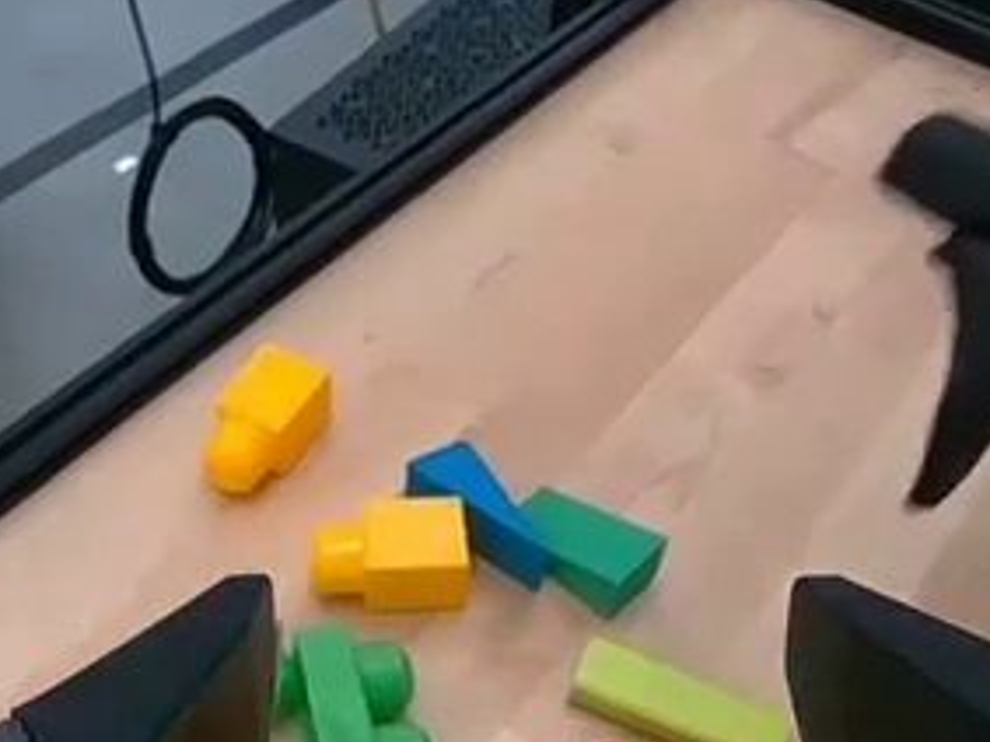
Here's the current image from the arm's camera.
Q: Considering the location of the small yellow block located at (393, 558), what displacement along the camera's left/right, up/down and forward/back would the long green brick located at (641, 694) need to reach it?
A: left by 88 mm, up by 47 mm, forward by 13 mm
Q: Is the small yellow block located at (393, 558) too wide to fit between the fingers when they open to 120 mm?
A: nope
